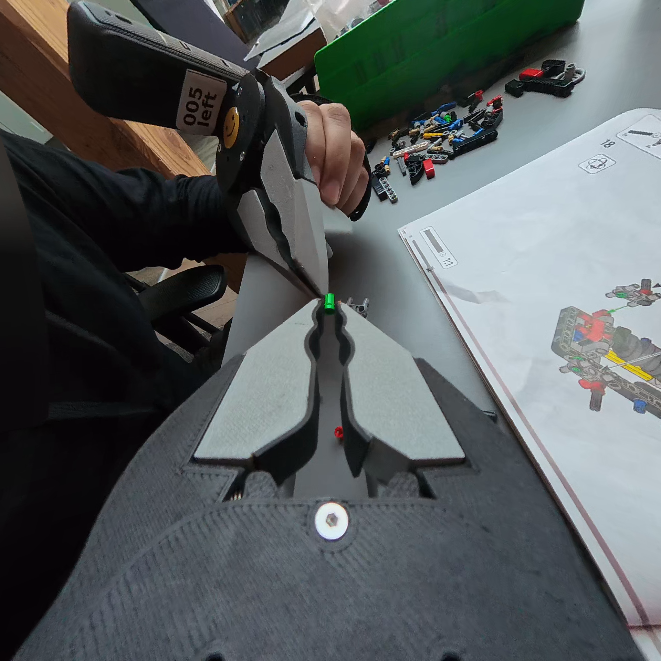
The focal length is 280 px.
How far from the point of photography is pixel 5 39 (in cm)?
52.8

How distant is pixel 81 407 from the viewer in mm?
247

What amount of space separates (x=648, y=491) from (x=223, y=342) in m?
0.489

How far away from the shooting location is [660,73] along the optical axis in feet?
0.722

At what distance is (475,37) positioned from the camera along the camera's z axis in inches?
12.09

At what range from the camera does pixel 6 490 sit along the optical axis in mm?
196

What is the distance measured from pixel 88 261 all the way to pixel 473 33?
0.483 metres

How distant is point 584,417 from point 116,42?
29.2 cm

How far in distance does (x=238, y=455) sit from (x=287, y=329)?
5.4 centimetres

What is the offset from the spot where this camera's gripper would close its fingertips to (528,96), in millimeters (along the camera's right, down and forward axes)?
(197, -218, 123)

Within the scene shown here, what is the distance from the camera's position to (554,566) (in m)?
0.048

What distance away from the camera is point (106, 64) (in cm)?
14.1

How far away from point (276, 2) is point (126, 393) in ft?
21.209

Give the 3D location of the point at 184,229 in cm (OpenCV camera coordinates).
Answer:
(-20.0, -13.8, 37.9)

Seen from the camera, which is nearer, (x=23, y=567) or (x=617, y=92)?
(x=23, y=567)

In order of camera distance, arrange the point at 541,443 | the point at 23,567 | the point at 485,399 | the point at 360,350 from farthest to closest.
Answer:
the point at 23,567 → the point at 485,399 → the point at 541,443 → the point at 360,350

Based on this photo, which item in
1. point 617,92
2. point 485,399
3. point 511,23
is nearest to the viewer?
point 485,399

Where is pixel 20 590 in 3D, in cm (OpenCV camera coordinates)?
(-22.1, 18.6, 19.8)

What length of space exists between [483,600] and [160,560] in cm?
5.0

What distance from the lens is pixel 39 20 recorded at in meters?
0.534

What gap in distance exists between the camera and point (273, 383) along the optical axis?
0.084 metres

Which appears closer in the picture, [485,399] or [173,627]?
[173,627]

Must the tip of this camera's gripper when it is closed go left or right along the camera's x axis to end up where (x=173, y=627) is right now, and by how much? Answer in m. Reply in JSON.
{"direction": "left", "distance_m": 0.021}

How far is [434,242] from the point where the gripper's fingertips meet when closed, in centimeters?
13.7

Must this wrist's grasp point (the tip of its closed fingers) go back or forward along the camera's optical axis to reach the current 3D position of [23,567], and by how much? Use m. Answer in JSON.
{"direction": "forward", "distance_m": 0.046}

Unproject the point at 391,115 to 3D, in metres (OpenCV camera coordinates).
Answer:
(0.083, -0.292, 0.376)

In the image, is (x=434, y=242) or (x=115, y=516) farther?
(x=434, y=242)
